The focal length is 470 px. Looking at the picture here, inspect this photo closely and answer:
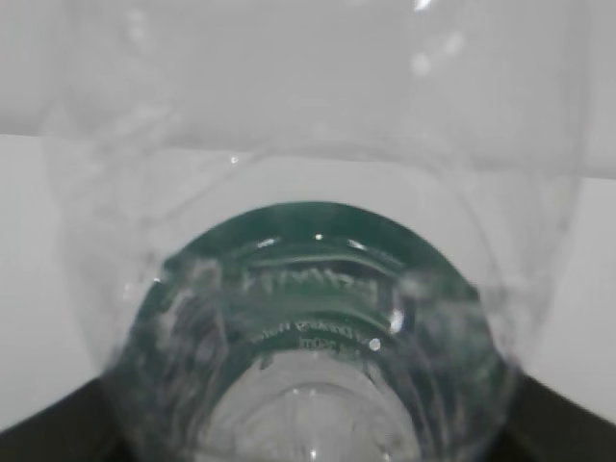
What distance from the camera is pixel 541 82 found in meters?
0.30

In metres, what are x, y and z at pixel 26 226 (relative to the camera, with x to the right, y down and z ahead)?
(-0.149, 0.007, 0.250)

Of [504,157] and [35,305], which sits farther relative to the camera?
[504,157]

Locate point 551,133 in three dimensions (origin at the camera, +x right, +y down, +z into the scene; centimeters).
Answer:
(16.2, -5.4, 32.0)

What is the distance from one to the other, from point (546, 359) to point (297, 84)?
21.7cm

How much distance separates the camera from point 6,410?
0.541 feet

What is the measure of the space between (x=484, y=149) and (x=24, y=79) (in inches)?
12.80

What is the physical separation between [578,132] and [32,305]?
13.10 inches

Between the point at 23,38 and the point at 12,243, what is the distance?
0.524 ft

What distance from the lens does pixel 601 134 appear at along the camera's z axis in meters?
0.32

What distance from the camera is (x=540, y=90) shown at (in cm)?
30.5

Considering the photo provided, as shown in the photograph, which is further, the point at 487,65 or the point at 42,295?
the point at 487,65

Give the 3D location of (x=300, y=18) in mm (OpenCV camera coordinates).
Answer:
(-6, -121, 295)

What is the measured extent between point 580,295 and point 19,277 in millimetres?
256

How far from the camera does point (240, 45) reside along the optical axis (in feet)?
1.01

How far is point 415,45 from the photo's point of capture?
0.30 m

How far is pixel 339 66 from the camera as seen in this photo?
30.8 cm

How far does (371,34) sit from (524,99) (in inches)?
4.27

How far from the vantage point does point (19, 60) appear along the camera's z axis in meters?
0.33

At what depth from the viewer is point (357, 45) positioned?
0.987 feet

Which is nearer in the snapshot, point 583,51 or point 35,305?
point 35,305
